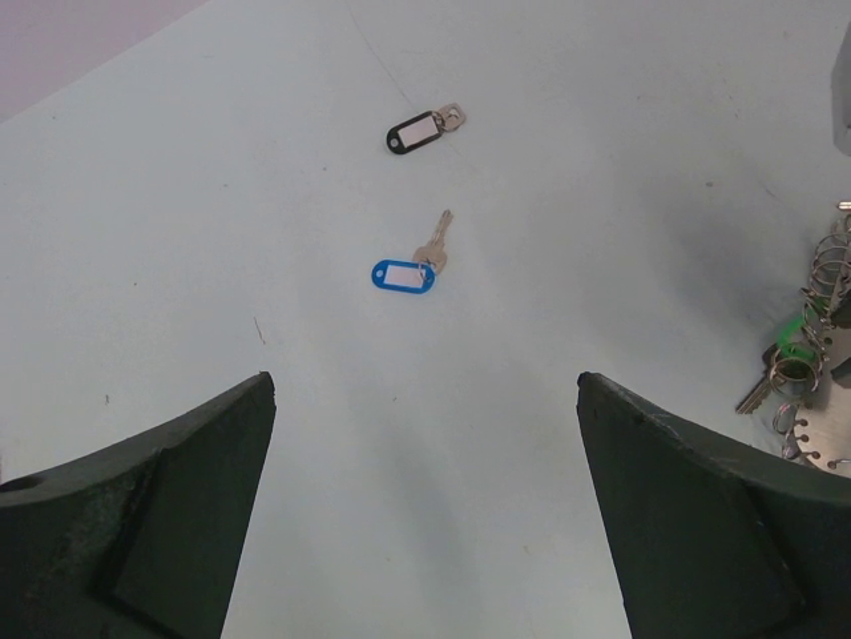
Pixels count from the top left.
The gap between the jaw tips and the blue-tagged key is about 239 millimetres.
